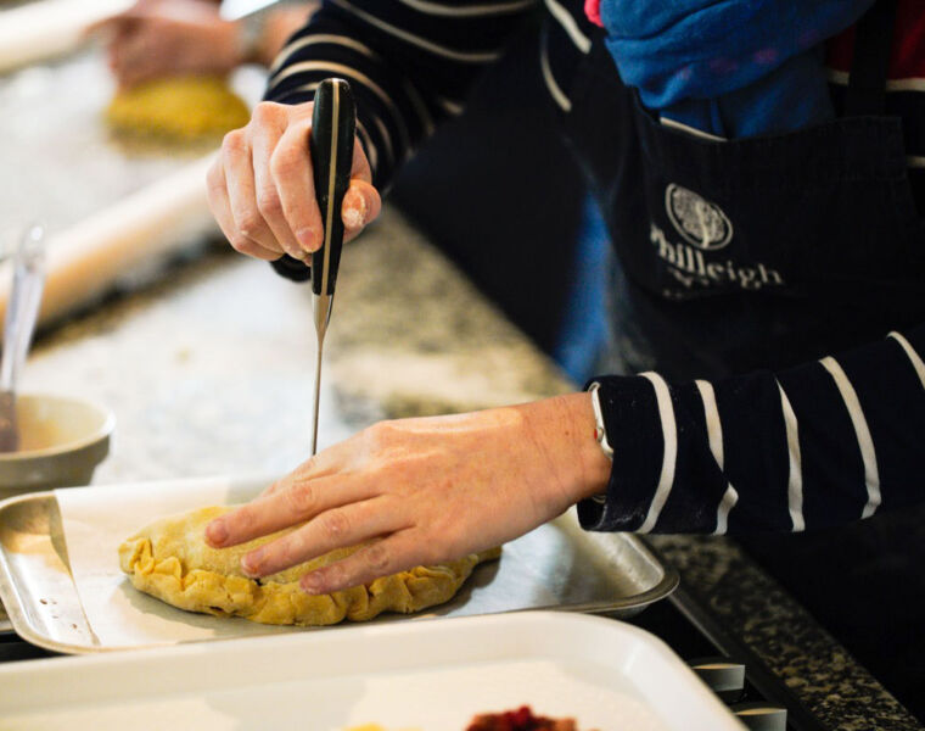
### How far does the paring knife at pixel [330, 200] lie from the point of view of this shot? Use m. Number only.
0.817

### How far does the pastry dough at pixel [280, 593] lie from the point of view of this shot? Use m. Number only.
0.810

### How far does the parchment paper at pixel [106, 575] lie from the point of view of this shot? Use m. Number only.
0.832

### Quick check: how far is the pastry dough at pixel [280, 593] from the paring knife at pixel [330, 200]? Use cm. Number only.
18.8

